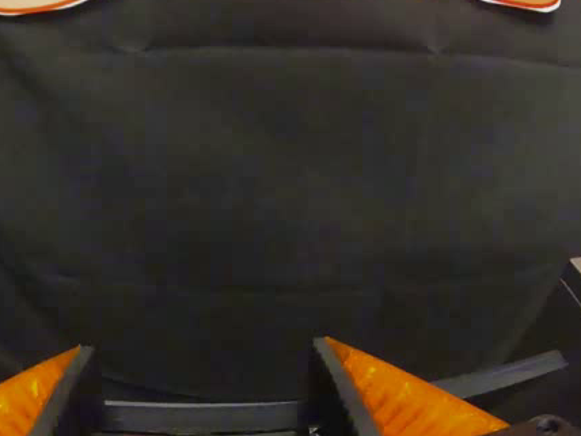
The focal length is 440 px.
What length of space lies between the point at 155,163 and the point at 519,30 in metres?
0.492

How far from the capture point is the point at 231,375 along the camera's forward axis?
696mm

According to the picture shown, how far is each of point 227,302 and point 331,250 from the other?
16.9cm

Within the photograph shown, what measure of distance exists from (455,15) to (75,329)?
74.3cm

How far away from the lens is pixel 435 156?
1.718 feet

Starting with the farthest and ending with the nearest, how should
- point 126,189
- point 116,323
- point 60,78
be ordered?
point 116,323 → point 126,189 → point 60,78

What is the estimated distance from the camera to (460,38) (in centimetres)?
44.2

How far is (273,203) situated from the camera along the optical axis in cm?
53.0

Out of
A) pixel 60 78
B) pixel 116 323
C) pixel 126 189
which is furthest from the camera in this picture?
pixel 116 323

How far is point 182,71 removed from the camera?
0.429 meters

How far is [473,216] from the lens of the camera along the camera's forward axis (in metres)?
0.581

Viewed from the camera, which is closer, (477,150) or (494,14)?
(494,14)

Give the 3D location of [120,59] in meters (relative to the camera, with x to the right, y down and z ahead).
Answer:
(-0.177, -0.194, 0.411)

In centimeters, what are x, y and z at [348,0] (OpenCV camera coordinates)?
(7.2, -25.6, 40.5)

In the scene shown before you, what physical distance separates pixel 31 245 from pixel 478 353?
2.609 feet

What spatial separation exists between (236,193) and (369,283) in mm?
246

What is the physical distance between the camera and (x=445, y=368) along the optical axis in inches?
29.53

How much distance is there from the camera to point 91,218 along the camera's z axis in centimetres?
52.1

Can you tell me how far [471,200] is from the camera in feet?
1.861

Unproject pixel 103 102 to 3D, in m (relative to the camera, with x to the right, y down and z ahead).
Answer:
(-0.204, -0.146, 0.437)

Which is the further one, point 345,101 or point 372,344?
point 372,344

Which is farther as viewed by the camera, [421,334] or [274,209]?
[421,334]

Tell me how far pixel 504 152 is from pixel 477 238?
14.6 cm
